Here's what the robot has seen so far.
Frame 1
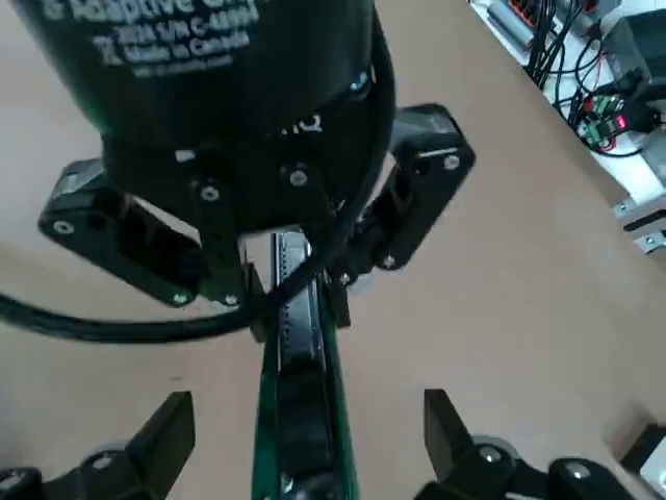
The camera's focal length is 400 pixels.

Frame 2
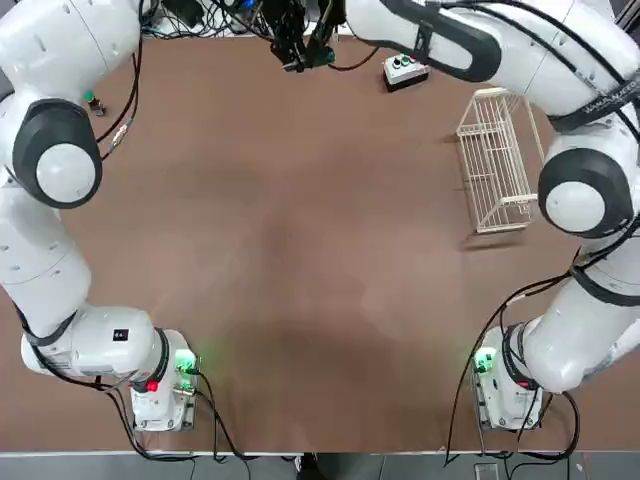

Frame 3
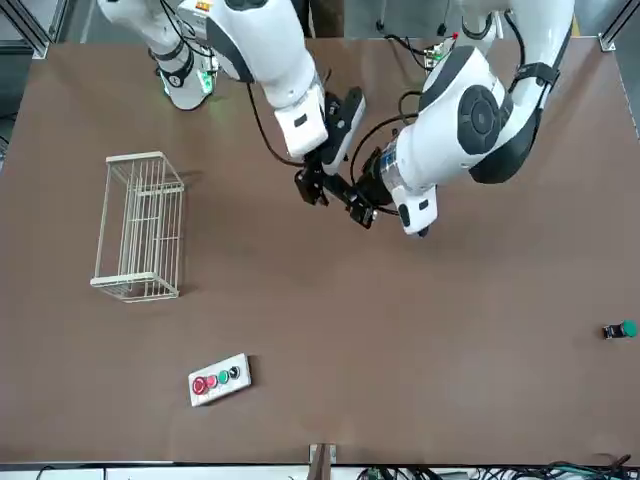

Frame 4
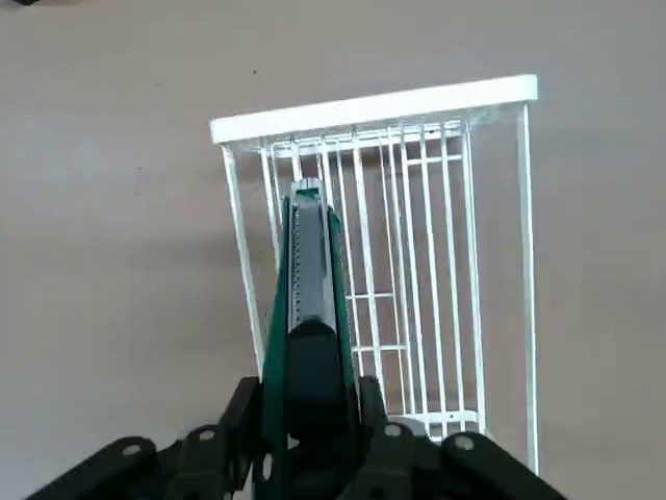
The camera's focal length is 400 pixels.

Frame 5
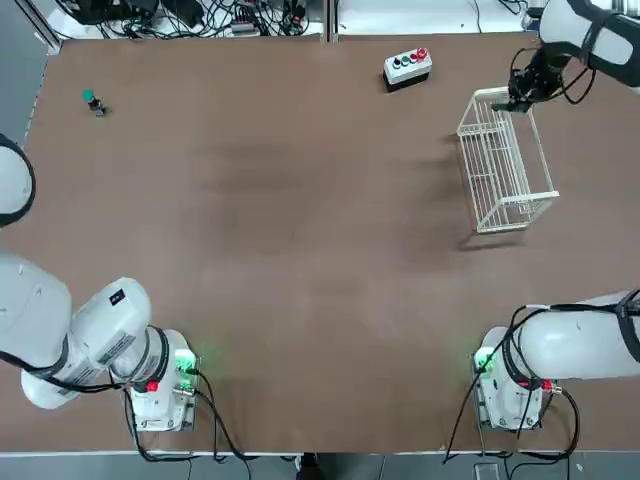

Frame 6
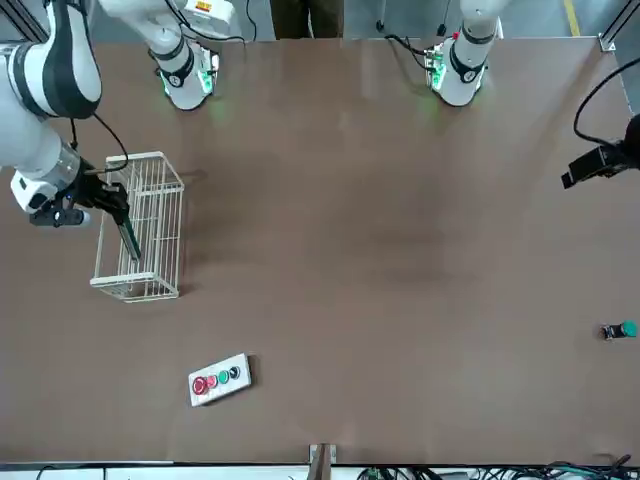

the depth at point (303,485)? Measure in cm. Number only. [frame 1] 11.2
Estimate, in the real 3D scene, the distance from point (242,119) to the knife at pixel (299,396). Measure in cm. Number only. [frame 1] 8.8
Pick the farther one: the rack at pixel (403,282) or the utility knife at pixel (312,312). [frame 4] rack
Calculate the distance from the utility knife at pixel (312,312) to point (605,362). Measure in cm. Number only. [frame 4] 39.1
